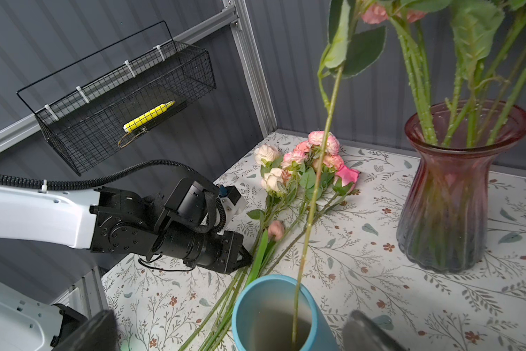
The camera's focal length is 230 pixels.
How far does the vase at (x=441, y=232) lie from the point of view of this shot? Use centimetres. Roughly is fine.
Around 30 centimetres.

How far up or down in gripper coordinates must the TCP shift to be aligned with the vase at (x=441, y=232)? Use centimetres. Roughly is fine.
Shift 9 centimetres down.

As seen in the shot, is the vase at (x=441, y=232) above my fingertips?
Yes.

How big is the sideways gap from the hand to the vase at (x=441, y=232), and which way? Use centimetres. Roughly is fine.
That's 27 centimetres right.

